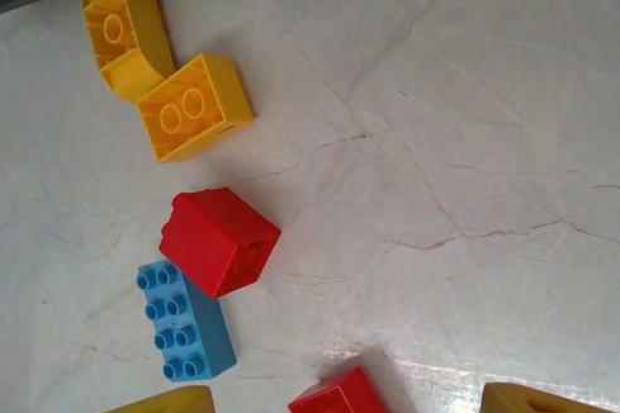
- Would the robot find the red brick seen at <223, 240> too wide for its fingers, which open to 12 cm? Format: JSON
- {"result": false}
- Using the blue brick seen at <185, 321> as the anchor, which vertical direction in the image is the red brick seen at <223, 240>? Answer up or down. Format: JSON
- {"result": "up"}
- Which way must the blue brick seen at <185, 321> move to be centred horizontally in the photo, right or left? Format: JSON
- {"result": "right"}
